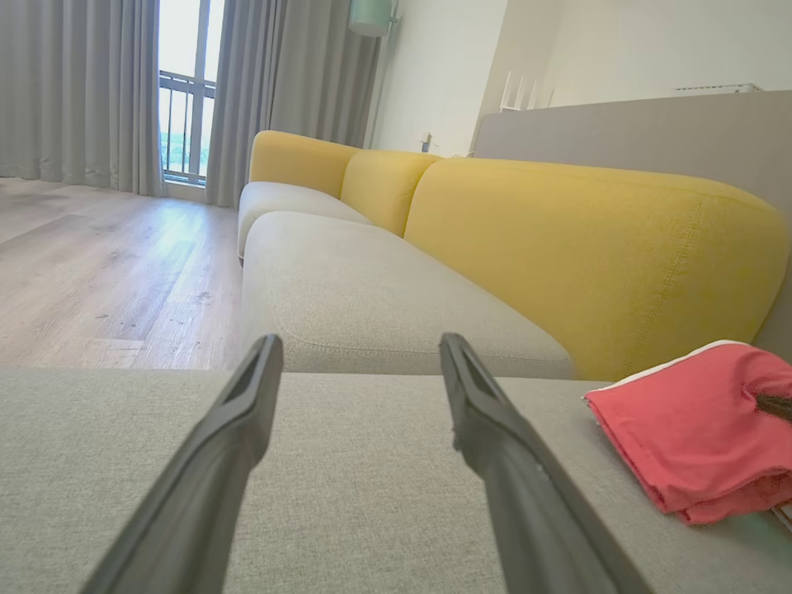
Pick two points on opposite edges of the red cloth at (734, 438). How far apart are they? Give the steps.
Real size ≈ 13.2 cm
Edges: (699, 350), (763, 510)
Size in pixels = √((763 - 699)² + (510 - 350)²) = 172 px
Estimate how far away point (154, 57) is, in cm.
294.5
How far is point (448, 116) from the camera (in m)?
2.04
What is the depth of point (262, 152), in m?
2.61
